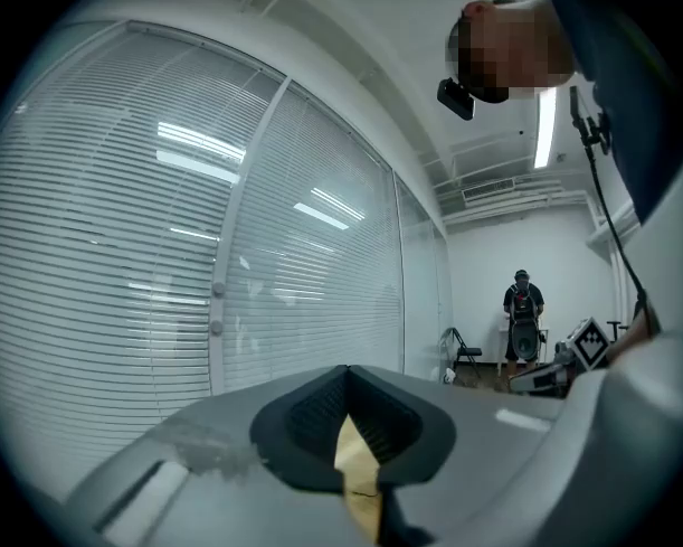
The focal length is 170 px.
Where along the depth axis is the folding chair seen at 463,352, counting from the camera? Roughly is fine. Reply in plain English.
The folding chair seen at 463,352 is at a depth of 210 centimeters.
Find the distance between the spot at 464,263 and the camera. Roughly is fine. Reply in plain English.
The depth at the spot at 464,263 is 268 centimeters.
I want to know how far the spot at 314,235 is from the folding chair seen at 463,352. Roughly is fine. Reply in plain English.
The distance of the spot at 314,235 from the folding chair seen at 463,352 is about 277 centimeters.
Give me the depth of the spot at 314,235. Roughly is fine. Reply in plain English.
The spot at 314,235 lies at roughly 68 centimeters from the camera.
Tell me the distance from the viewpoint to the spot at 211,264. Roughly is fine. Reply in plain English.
From the lens, the spot at 211,264 is about 39 centimeters away.
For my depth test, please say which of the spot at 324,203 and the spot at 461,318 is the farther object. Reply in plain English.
Seen from the camera, of the spot at 324,203 and the spot at 461,318 the further one is the spot at 461,318.
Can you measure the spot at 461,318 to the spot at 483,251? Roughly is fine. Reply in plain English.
The 3D distance between the spot at 461,318 and the spot at 483,251 comes to 126 centimeters.
